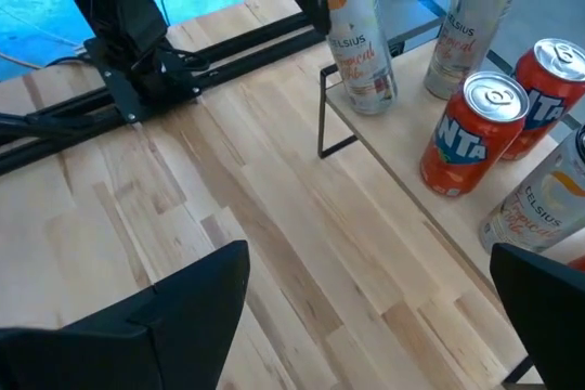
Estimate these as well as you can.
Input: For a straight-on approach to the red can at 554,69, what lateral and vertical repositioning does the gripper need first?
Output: About 17.1 cm right and 5.1 cm up.
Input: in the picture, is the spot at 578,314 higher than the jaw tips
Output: No.
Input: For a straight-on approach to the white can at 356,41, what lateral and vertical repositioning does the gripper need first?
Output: About 0.1 cm left and 7.5 cm up.
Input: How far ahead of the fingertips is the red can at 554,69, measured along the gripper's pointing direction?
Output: It's 22.7 cm.
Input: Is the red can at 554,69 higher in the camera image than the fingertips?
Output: Yes.
